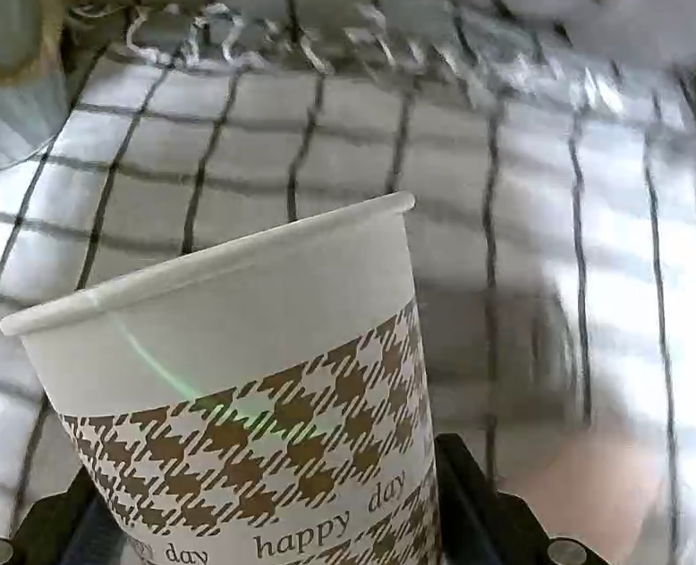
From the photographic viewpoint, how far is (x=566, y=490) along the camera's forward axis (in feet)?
0.848

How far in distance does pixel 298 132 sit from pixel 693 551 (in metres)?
0.359

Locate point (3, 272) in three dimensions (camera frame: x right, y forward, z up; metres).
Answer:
(-0.212, 0.293, 0.008)

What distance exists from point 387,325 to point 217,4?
36.6 cm

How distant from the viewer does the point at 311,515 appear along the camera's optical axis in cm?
7.3

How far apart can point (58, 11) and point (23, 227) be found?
0.462 ft

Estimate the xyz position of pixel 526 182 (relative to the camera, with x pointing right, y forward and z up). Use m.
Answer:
(0.118, 0.346, 0.065)

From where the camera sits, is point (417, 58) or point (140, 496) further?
point (417, 58)

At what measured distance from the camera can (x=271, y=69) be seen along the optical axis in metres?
0.374

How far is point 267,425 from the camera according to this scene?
6.9 cm

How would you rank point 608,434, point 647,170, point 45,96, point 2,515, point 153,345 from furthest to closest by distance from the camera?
point 647,170, point 45,96, point 608,434, point 2,515, point 153,345

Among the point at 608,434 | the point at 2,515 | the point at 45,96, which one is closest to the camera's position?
the point at 2,515

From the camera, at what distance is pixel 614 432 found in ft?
0.902

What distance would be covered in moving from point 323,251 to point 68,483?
0.245 m

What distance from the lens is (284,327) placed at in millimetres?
68

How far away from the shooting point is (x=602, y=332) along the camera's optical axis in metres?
0.302

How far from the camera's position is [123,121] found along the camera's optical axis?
0.352m

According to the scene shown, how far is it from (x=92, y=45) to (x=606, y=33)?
38.6cm

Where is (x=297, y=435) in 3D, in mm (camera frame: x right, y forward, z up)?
(-6, 70, -20)

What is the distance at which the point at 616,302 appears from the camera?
311mm

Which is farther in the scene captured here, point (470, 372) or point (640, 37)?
point (640, 37)

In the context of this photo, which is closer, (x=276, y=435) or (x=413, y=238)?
(x=276, y=435)

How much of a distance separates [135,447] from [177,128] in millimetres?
321
